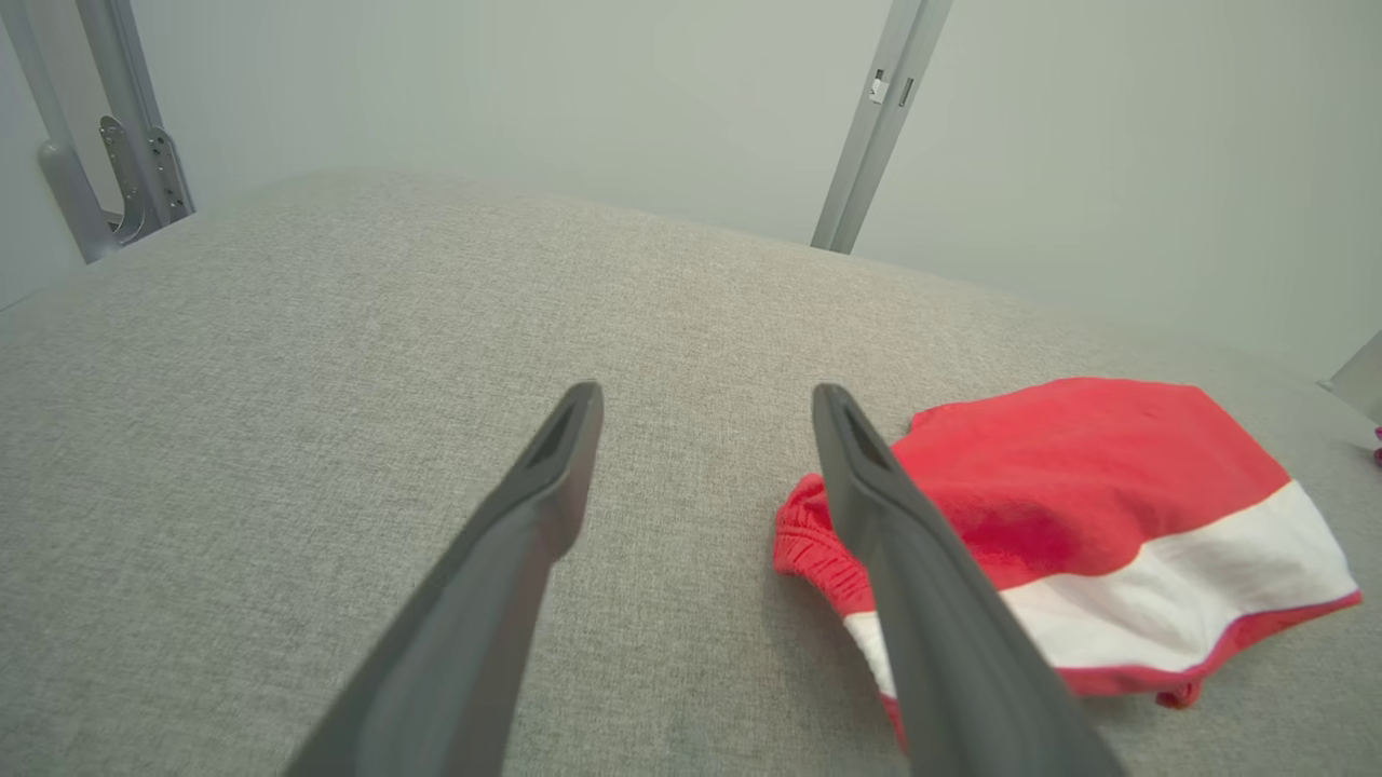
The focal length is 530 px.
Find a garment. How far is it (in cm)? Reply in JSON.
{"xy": [1145, 532], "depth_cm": 16.8}
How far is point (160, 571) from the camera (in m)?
0.159
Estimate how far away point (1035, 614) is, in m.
0.155
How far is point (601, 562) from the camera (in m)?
0.190
